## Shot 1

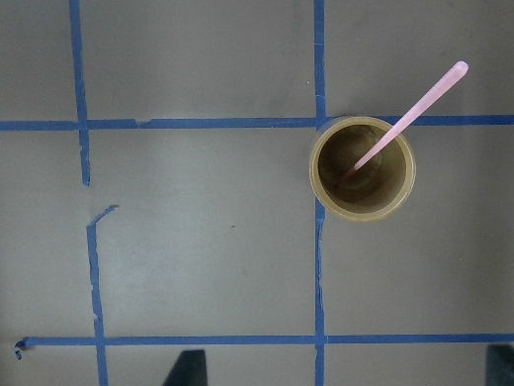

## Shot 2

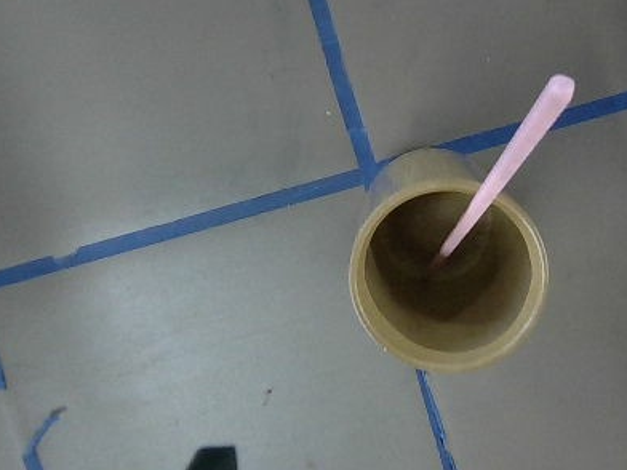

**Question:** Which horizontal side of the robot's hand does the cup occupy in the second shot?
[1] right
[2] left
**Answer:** 1

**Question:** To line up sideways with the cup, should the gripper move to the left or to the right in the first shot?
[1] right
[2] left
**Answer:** 1

